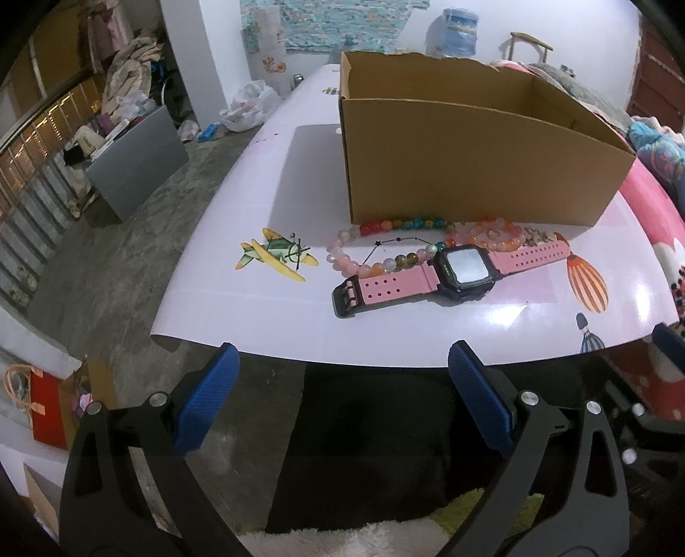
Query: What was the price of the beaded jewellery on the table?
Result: The photo cannot tell.
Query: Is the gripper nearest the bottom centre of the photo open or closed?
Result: It is open.
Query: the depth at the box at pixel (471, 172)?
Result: 171 millimetres
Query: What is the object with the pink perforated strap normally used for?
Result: Telling the time.
